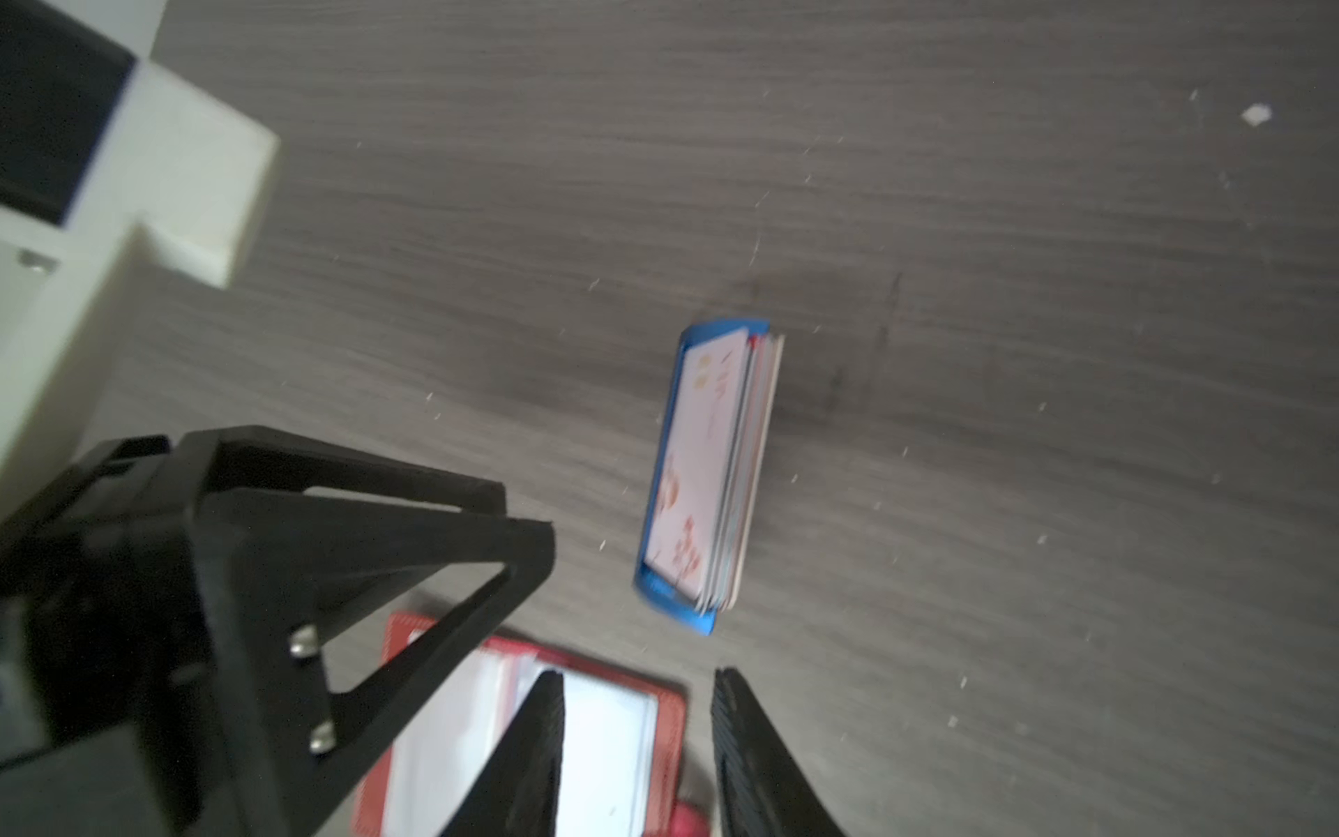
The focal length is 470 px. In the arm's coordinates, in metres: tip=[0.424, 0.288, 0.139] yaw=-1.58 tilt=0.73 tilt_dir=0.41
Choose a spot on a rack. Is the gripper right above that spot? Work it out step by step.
Rack: pixel (656, 579)
Where the gripper would land: (708, 619)
Gap right in the image ≈ -0.024 m
Gap up in the image ≈ 0.009 m
Image right, in the arm's axes = (cos(yaw), sin(yaw)) = (cos(-1.58), sin(-1.58)) = (-0.009, -1.000)
Image up, in the arm's axes = (-sin(yaw), cos(yaw)) = (1.000, -0.009)
Move = gap right × image right + gap up × image up = -0.024 × (-0.009, -1.000) + 0.009 × (1.000, -0.009) = (0.009, 0.024) m
Target = tip + move = (0.424, 0.288) + (0.009, 0.024) = (0.433, 0.312) m
Length of the move = √(0.009² + 0.024²) = 0.026 m
Lined up (within 0.02 m)? 0.026 ≥ 0.02, so no
